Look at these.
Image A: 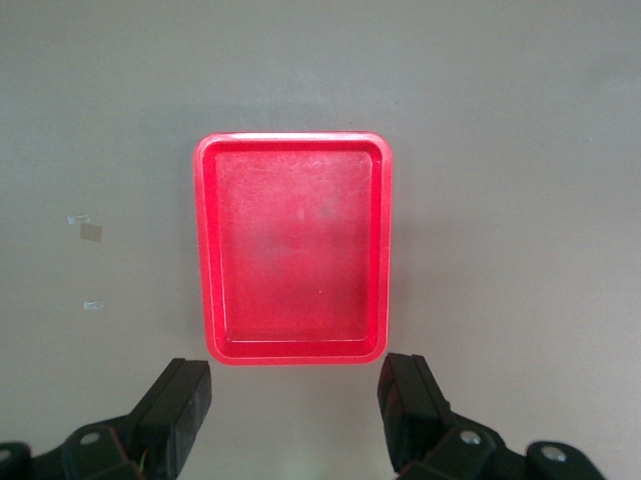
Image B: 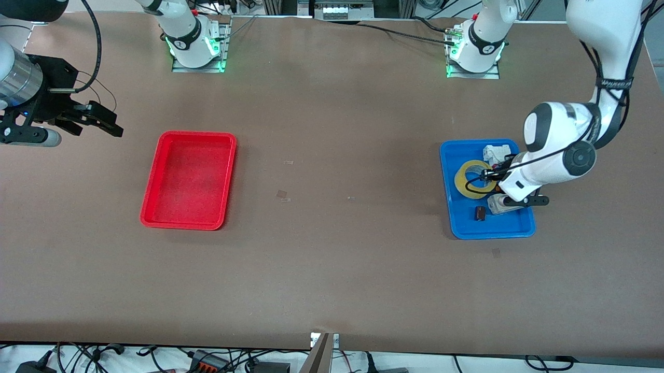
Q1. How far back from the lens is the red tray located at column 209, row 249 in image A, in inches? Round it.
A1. 21

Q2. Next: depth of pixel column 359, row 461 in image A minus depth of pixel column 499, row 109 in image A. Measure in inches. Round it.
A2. 5

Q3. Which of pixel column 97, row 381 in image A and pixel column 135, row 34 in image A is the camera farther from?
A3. pixel column 97, row 381 in image A

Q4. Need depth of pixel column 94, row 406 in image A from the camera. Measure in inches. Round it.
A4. 24

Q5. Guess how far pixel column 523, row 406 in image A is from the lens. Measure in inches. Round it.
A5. 25

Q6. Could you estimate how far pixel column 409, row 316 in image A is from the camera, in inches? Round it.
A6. 23

